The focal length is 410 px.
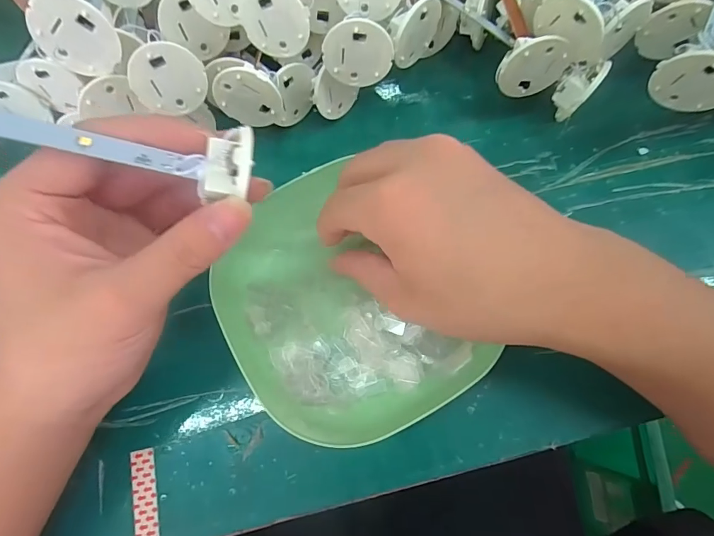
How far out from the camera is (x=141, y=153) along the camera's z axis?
15.1 cm

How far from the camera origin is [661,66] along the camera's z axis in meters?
0.22

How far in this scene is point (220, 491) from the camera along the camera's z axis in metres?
0.21

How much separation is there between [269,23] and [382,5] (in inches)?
2.56

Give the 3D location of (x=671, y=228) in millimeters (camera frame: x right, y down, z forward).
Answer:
(191, -23, 252)

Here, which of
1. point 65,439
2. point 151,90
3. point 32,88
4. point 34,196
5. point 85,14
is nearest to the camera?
point 34,196

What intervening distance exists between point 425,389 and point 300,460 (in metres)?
0.08

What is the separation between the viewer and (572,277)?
0.16 meters

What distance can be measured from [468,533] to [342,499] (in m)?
0.25

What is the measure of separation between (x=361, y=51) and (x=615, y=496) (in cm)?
84.0

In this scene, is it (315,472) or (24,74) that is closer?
(315,472)

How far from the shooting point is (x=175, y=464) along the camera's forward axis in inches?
8.39

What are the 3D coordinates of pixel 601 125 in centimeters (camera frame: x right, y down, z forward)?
(16.1, -9.4, 27.5)

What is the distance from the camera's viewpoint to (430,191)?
15.5 centimetres

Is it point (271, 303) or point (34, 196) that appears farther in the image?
point (271, 303)

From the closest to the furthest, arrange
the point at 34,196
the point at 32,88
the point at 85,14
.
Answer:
the point at 34,196 → the point at 85,14 → the point at 32,88

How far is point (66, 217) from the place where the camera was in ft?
0.49

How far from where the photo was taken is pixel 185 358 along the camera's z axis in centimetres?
23.2

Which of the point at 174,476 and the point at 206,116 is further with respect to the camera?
the point at 206,116

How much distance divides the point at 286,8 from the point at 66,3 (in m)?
0.10

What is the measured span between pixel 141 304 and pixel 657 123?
1.060ft

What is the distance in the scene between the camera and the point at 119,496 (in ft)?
0.68

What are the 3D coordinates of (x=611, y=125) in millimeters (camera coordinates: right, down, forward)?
(168, -94, 275)
